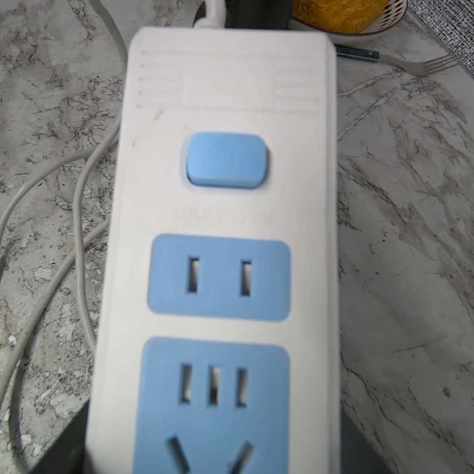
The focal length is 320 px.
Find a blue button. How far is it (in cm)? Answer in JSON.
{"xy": [226, 158], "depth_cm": 7.9}
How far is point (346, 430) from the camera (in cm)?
8.0
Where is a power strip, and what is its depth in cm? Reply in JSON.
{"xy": [214, 429], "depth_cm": 6.4}
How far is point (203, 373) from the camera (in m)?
0.066
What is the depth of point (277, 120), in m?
0.083
